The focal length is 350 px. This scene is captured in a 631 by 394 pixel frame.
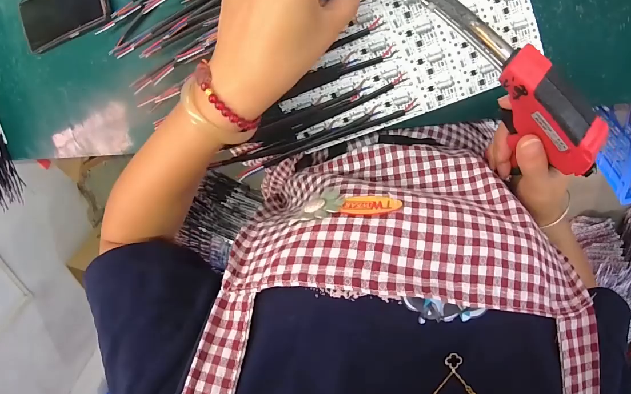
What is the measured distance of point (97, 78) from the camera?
32.2 cm

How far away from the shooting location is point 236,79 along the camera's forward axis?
199 mm

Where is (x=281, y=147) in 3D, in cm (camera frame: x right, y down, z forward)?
(-3.2, -4.6, 32.6)

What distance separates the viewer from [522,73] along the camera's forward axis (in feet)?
0.563

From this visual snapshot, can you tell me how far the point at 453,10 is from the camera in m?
0.186

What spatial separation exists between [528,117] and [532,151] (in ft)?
0.077

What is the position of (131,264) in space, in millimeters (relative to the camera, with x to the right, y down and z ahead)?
(-145, 61, 253)

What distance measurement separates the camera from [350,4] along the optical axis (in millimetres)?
209

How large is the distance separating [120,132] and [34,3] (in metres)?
1.238

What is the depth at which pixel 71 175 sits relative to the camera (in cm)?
76.8

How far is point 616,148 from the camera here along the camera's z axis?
0.653 metres

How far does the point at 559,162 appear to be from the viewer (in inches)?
7.68

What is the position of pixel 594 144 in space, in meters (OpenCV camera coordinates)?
(0.167, -0.020, 0.159)

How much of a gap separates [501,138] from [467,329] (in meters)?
0.151

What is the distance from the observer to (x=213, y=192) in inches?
48.55
